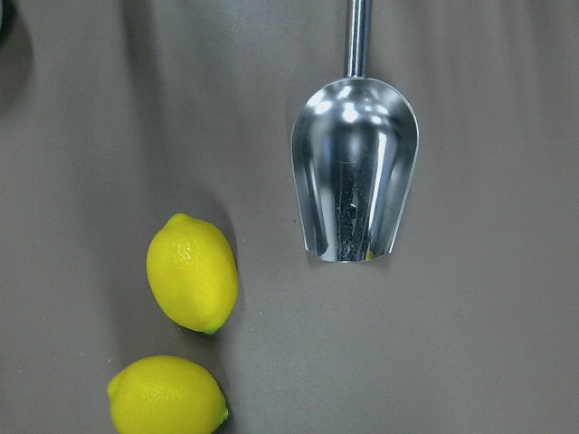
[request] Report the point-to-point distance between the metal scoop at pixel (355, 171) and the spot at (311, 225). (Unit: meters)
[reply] approx. 0.057 m
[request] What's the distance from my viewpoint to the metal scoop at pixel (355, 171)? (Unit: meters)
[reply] approx. 0.323 m
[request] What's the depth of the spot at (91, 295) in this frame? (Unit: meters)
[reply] approx. 0.356 m
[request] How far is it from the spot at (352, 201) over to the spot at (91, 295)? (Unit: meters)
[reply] approx. 0.233 m
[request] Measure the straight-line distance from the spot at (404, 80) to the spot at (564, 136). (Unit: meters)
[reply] approx. 0.149 m
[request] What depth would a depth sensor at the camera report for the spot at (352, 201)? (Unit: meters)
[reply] approx. 0.330 m
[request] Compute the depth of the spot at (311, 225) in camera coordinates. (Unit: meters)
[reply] approx. 0.341 m
